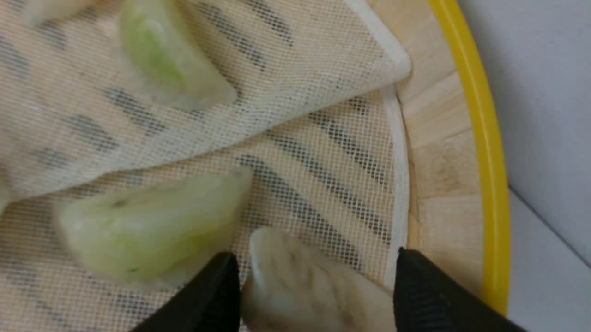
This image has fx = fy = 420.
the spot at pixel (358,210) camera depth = 14.2 cm
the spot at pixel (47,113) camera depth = 12.3 cm
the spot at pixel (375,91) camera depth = 14.6 cm
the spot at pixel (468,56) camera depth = 11.6 cm
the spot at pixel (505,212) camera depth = 11.4 cm
